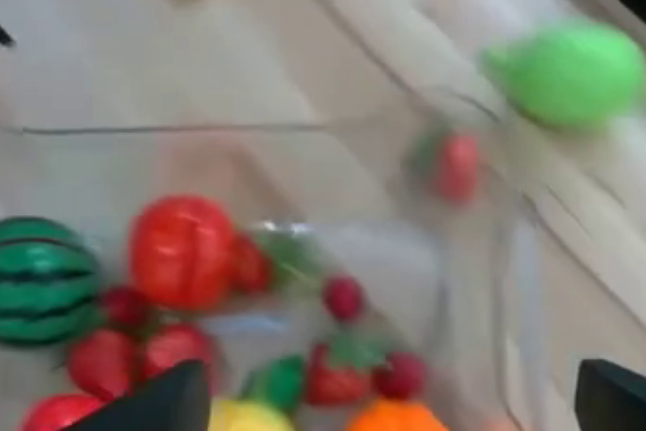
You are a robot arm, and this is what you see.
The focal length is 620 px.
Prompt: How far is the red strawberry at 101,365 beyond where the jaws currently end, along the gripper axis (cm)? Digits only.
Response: 14.9

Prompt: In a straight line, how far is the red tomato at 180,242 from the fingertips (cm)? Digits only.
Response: 19.0

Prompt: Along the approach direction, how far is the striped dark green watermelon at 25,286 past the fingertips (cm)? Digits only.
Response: 15.0

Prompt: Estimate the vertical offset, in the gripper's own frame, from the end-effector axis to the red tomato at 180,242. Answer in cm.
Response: down 2.4

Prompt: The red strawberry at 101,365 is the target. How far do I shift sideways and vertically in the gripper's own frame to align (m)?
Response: left 0.124, down 0.077

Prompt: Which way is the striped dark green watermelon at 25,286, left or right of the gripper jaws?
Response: left

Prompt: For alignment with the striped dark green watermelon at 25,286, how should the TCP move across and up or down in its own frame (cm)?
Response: left 15.2, down 3.9

